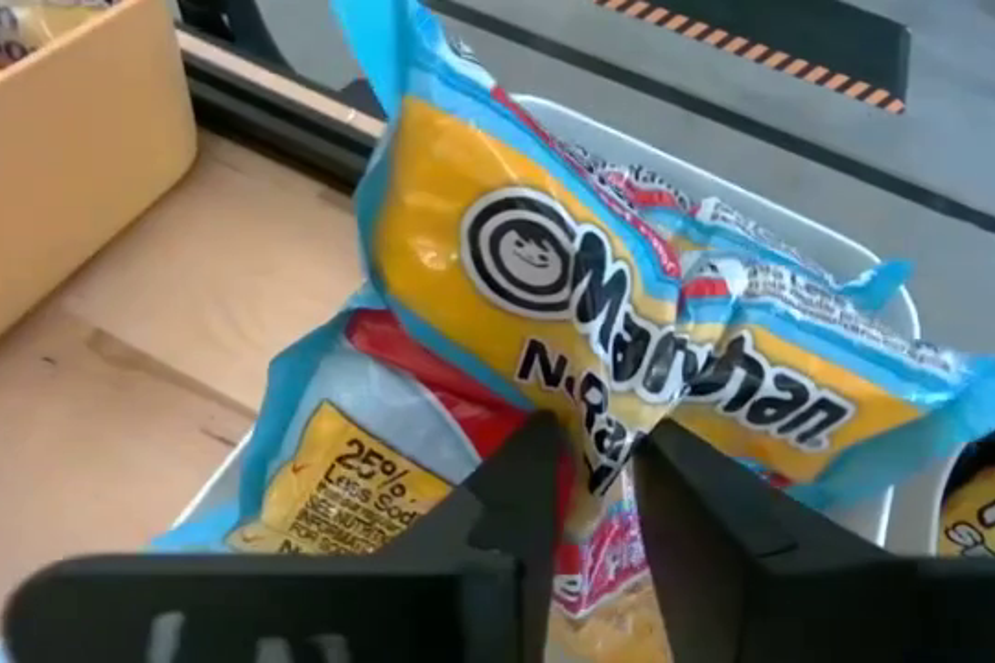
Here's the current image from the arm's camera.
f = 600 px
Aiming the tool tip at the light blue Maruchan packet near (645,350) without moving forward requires 5mm to the right and 21mm up.
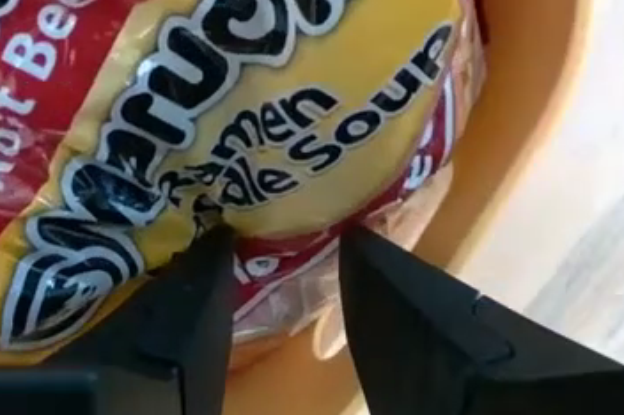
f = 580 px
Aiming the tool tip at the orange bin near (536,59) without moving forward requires 44mm to the right and 36mm up.
